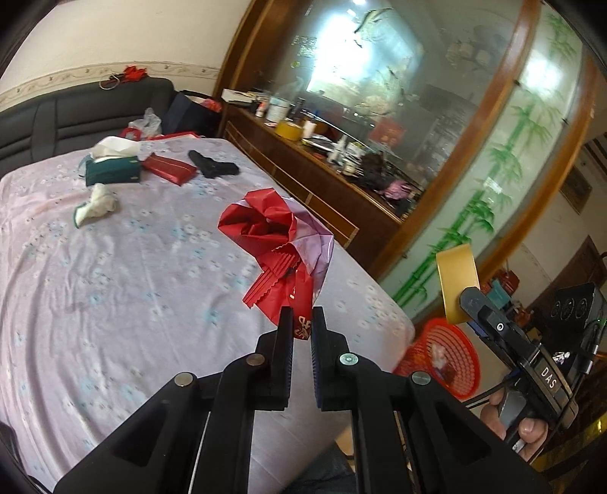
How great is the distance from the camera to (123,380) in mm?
185

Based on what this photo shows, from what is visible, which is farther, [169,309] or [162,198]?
[162,198]

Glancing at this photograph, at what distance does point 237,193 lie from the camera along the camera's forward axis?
1.838ft

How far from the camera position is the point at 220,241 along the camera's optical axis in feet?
1.386

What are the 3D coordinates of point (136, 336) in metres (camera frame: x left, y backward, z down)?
(0.216, -0.233, 0.108)

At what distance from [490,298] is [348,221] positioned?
3489 mm

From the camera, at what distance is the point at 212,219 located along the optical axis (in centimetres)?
45.7

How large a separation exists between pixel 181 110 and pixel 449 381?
1617mm

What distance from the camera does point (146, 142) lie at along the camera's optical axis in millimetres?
567

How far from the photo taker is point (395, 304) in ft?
1.586

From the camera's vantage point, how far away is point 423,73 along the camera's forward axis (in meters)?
0.546

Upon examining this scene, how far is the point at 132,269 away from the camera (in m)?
0.296

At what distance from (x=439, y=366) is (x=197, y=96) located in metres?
1.762

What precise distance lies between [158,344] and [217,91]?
5.193ft

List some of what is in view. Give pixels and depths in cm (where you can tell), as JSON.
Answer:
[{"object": "flat red box", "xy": [169, 169], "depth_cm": 49.4}, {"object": "crumpled red plastic bag", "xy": [275, 238]}, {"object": "green tissue box", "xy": [112, 171], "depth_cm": 36.3}, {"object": "red mesh trash basket", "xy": [444, 352]}, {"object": "cluttered wooden sideboard", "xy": [323, 167], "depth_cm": 73.7}, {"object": "lilac flowered bed", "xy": [114, 274], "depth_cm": 27.3}]

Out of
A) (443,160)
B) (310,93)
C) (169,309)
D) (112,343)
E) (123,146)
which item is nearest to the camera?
(112,343)

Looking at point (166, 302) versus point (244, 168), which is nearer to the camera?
point (166, 302)

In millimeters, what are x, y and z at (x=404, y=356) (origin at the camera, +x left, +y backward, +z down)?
(-220, -430, 221)
